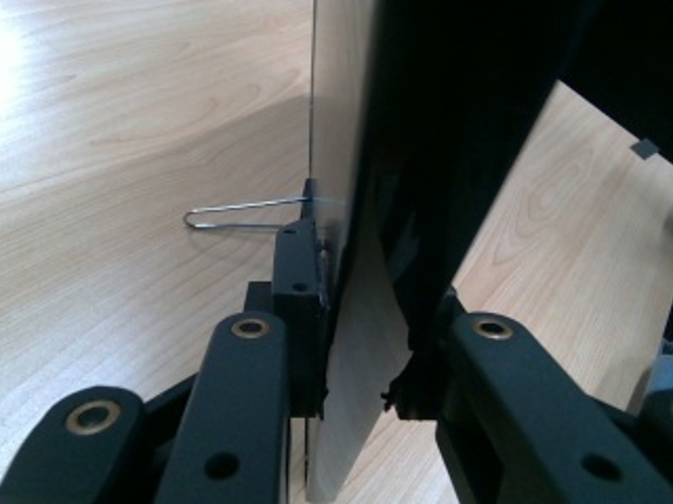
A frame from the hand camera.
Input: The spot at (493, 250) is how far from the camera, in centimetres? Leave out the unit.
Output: 35
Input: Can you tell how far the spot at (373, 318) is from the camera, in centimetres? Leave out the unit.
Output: 7
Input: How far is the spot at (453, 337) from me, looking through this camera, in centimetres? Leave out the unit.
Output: 8
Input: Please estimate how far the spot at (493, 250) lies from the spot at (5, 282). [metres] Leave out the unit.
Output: 0.31
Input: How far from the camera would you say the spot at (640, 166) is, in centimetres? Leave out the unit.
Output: 52
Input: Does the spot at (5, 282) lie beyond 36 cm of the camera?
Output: No.
